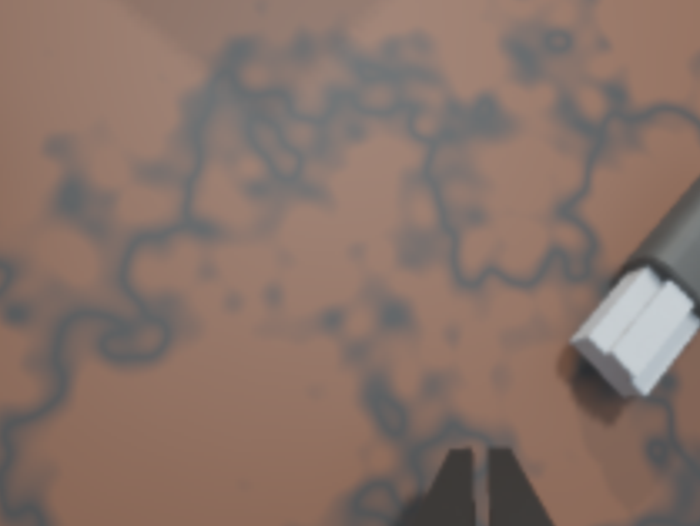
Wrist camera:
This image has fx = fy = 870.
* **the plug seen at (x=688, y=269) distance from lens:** 0.124 meters
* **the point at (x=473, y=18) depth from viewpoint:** 0.141 meters
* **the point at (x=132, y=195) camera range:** 0.126 meters
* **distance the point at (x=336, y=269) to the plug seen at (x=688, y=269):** 0.052 meters
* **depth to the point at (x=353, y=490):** 0.124 meters
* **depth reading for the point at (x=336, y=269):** 0.129 meters
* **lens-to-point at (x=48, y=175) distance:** 0.125 meters
